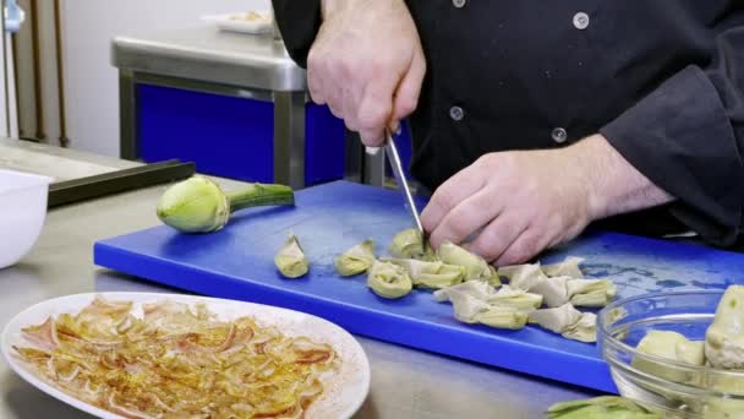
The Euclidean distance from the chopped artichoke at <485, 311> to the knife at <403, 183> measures 0.312 m.
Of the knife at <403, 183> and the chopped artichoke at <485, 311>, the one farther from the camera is the knife.
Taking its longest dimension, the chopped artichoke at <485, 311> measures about 0.064 m.
